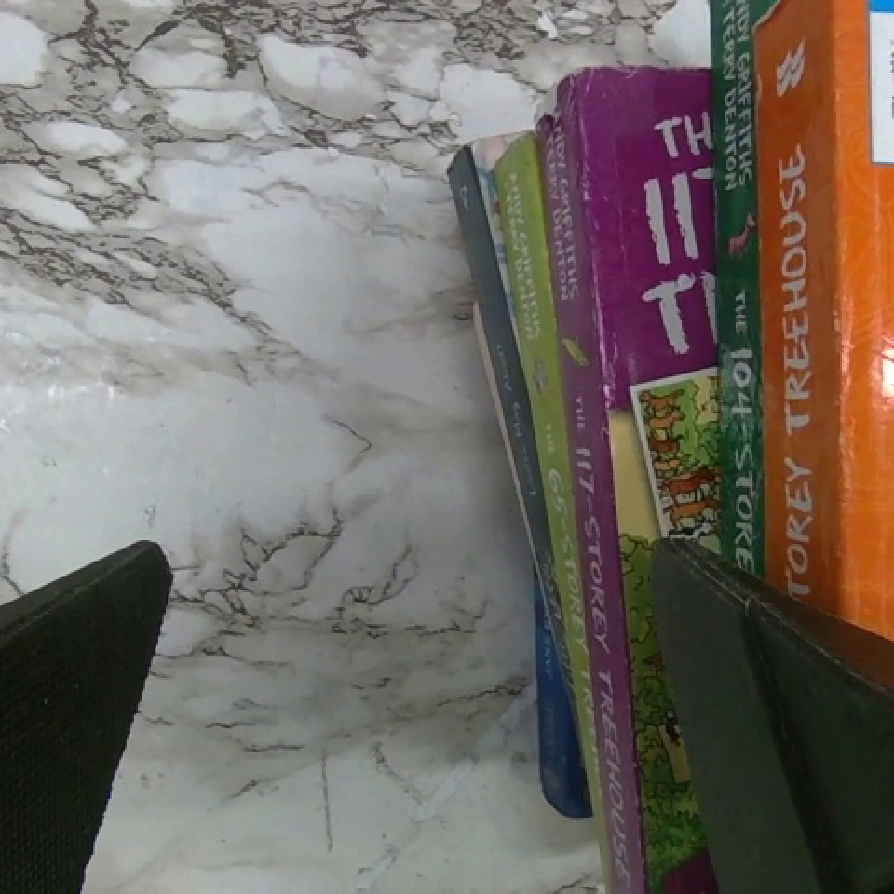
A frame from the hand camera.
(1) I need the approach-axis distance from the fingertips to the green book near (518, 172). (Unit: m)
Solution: 0.091 m
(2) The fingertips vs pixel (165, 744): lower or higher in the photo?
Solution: higher
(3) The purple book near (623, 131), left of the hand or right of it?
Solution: right
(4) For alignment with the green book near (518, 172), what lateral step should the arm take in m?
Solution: 0.025 m to the right
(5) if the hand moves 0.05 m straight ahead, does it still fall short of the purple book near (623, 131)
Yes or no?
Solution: yes
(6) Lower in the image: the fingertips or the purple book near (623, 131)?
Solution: the fingertips
